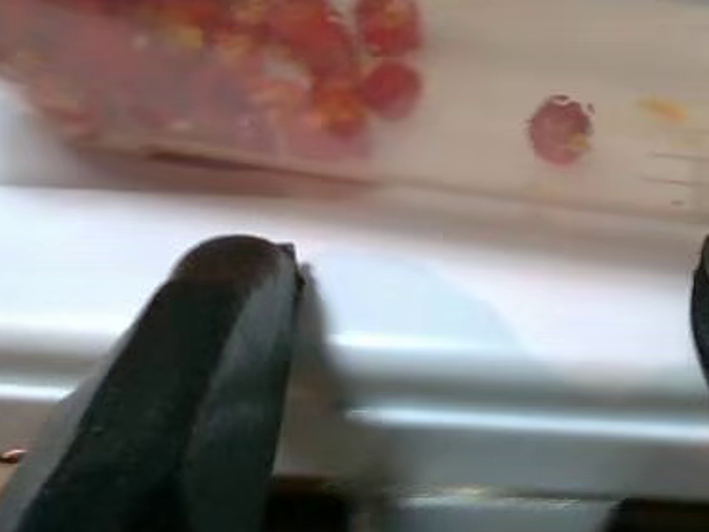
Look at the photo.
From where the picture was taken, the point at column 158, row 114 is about 0.134 metres away.
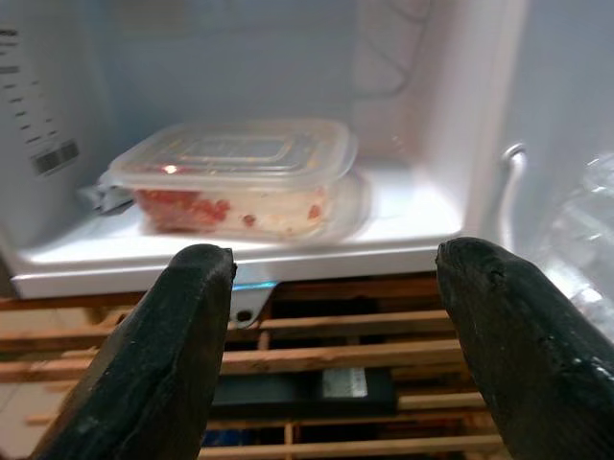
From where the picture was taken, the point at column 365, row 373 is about 0.399 metres away.
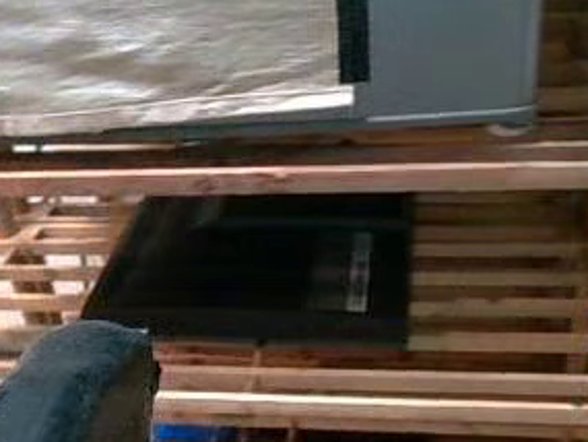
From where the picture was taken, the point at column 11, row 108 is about 0.519 metres away.
